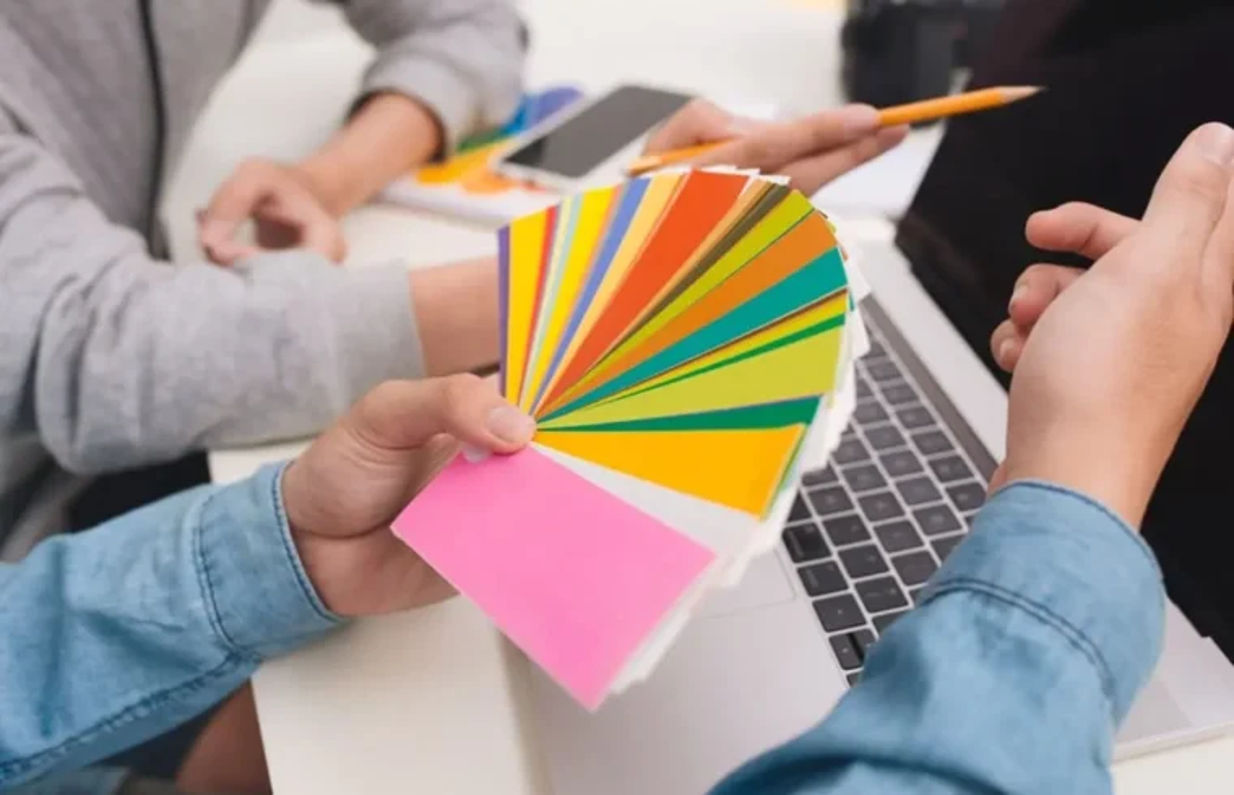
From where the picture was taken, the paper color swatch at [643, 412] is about 18.2 inches away.
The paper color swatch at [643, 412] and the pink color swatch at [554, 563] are 2.1 inches apart.
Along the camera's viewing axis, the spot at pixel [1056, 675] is 16.7 inches out.
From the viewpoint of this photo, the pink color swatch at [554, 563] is 17.5 inches away.
